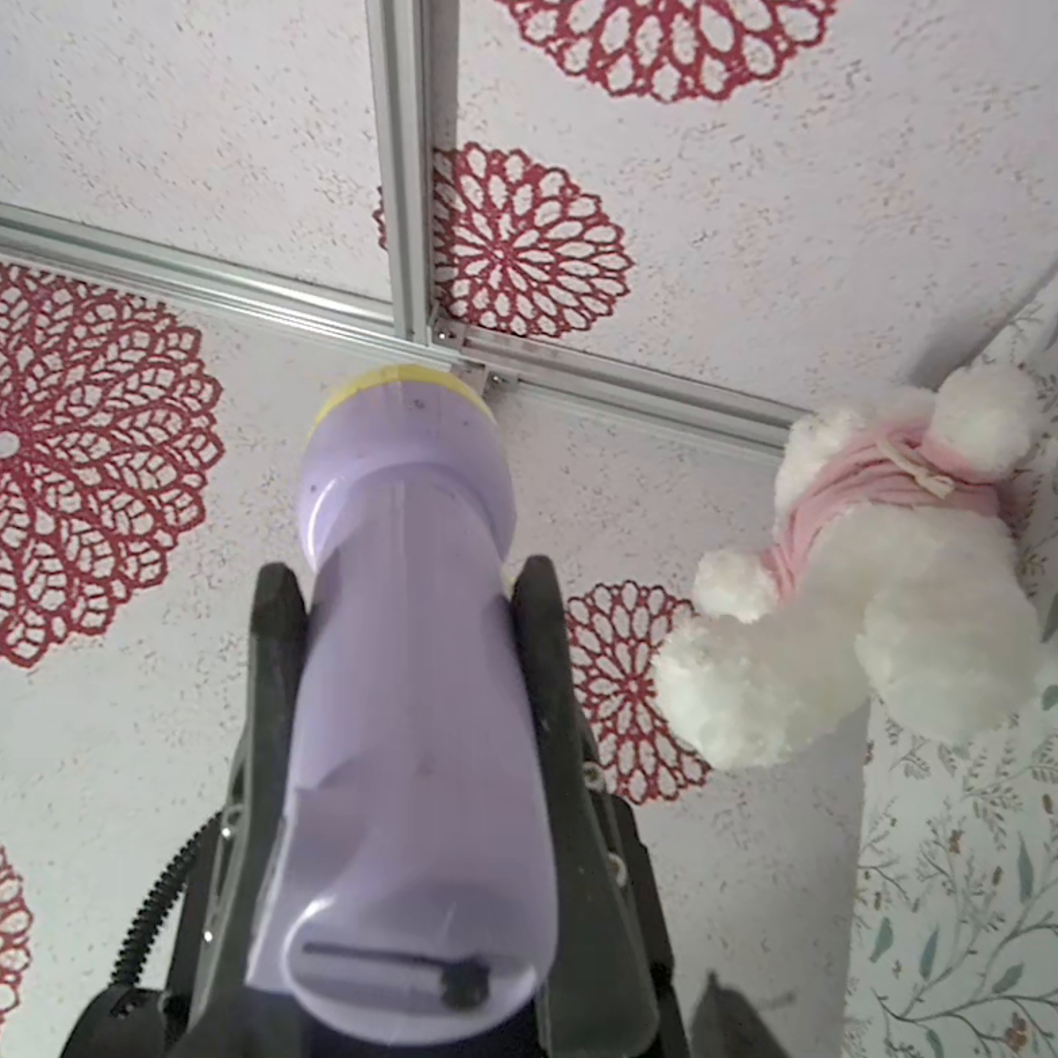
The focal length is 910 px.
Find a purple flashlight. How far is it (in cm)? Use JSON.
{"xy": [411, 901], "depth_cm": 10.1}
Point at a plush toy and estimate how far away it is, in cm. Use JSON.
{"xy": [880, 603], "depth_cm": 41.0}
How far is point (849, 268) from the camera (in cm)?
62.5
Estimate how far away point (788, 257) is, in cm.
63.3
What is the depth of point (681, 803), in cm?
70.3
